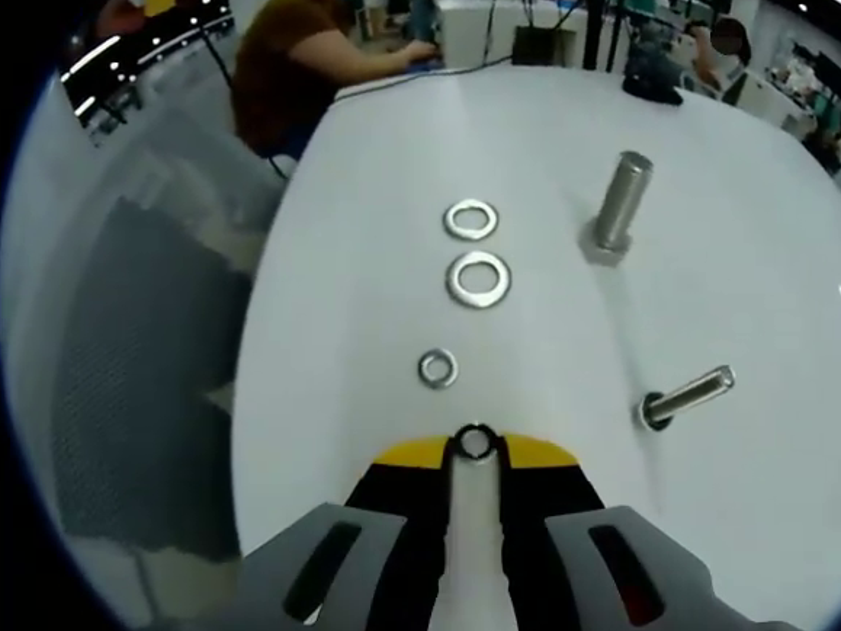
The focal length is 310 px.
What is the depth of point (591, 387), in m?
0.135
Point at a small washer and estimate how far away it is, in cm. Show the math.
Location: (465, 233)
Opposite edges: (443, 220), (497, 220)
Apparent size = 497 - 443 = 54 px
Real size ~ 3.4 cm
Depth = focal length * real size / apparent size = 310 * 3.4 / 54 = 19.5 cm
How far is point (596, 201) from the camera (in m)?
0.201
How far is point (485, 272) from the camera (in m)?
0.173
